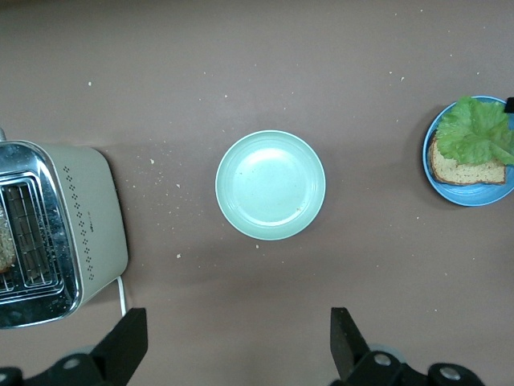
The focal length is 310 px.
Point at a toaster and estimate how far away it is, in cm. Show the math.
Position in the image: (63, 243)
Opposite edges: (63, 145), (63, 317)
Size in the image = 317 - 145 = 172 px
Physical size ≈ 24.3 cm
Depth = focal length * physical size / size in the image = 310 * 24.3 / 172 = 43.8 cm
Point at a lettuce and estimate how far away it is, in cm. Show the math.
Position in the image: (474, 134)
Opposite edges: (474, 98), (474, 163)
Size in the image = 163 - 98 = 65 px
Physical size ≈ 11.4 cm
Depth = focal length * physical size / size in the image = 310 * 11.4 / 65 = 54.4 cm
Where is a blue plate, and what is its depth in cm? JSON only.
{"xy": [477, 195], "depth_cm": 57.9}
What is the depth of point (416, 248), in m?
0.603
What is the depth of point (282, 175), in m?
0.578
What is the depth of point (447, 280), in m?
0.611
